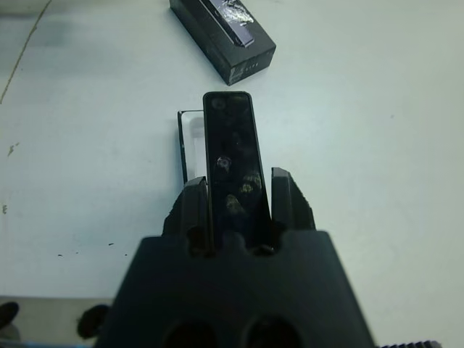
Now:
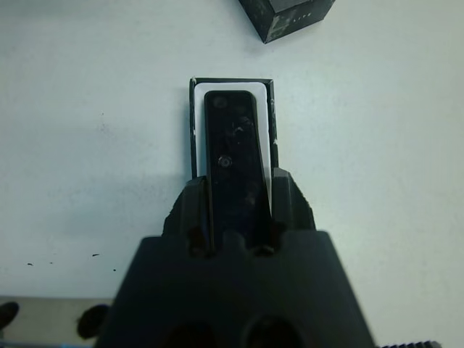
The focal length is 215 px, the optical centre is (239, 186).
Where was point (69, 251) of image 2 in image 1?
[87, 247]
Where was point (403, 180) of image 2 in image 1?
[344, 174]
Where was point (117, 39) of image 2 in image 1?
[120, 90]
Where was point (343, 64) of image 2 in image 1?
[287, 96]
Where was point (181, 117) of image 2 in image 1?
[170, 141]
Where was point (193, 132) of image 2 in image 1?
[183, 149]
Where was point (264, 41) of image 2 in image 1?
[228, 84]
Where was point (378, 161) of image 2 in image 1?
[323, 161]
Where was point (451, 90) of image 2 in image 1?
[373, 105]
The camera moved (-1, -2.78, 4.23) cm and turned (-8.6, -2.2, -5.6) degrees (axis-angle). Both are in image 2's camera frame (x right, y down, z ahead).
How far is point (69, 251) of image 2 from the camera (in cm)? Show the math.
In image 1: (87, 247)
Lens distortion: small
Without the rotation = (87, 247) rotated by (8.6, 2.2, 5.6) degrees = (99, 198)
Disparity in y = 198 - 251 = -53 px
Pixels from centre = 198 - 186 = 12 px
Depth = (focal length * move down - pixels from centre * move ahead) / disparity = (215 * (-2.78) - 12 * 4.23) / (-53) = (-597.7 - 50.76) / (-53) = -648.46 / (-53) = 12.2 cm
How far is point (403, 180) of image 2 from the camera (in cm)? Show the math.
In image 1: (344, 174)
Lens distortion: small
Without the rotation = (344, 174) rotated by (8.6, 2.2, 5.6) degrees = (359, 152)
Disparity in x = 359 - 403 = -44 px
Pixels from centre = 359 - 239 = 120 px
Depth = (focal length * move right - pixels from centre * move ahead) / disparity = (215 * (-1) - 120 * 4.23) / (-44) = (-215 - 507.6) / (-44) = -722.6 / (-44) = 16.4 cm
